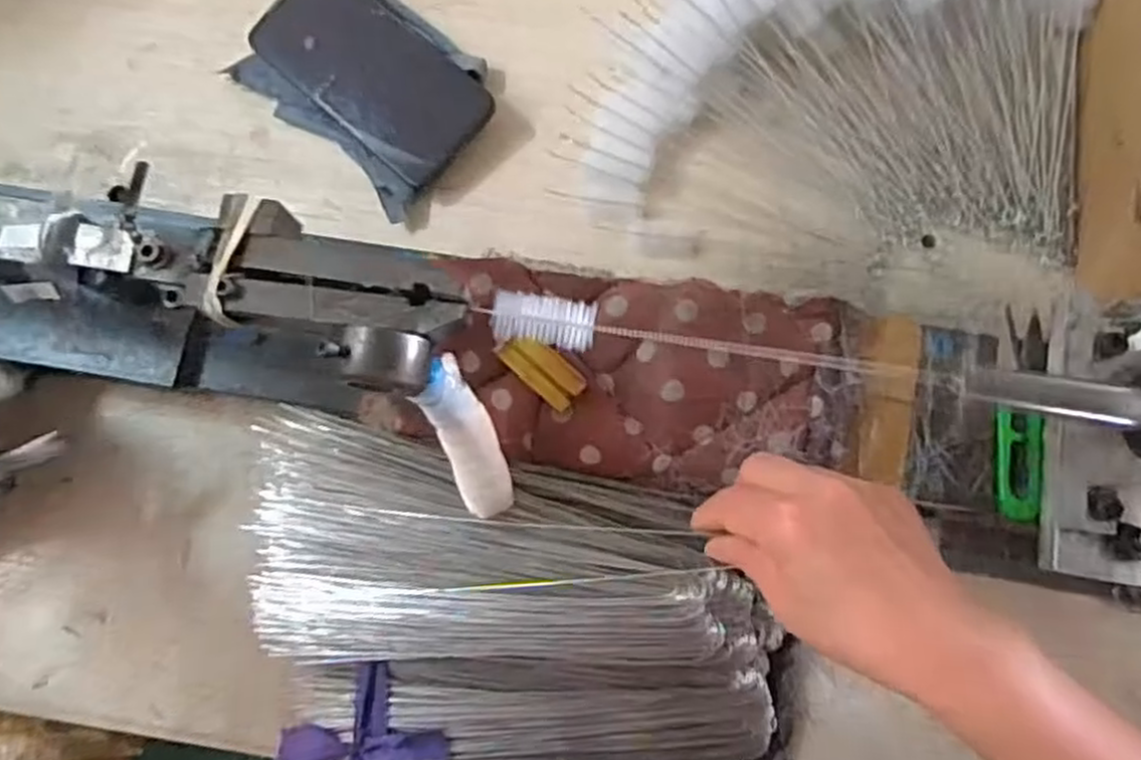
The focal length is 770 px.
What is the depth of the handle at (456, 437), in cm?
37.3
